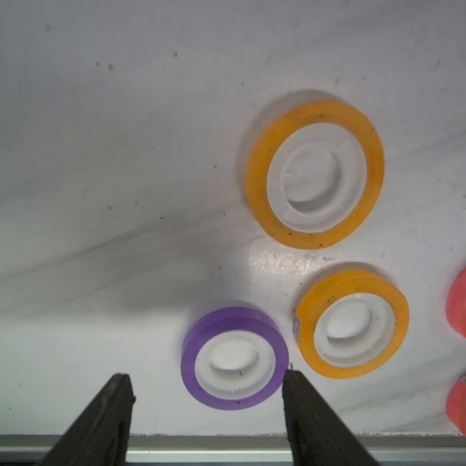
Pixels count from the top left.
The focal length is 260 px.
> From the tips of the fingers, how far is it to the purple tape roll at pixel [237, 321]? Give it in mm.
36 mm.
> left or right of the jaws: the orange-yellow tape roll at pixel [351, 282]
Right.
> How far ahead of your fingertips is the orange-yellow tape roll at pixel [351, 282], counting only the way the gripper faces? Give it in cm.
3.6 cm.
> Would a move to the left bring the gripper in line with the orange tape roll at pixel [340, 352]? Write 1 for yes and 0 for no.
0
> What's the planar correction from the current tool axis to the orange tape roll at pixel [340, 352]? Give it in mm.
76 mm to the right; 27 mm down.
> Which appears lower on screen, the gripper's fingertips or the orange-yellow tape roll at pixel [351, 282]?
The gripper's fingertips.
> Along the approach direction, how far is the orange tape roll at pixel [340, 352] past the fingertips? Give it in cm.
3.5 cm.
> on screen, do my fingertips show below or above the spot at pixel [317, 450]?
Above.
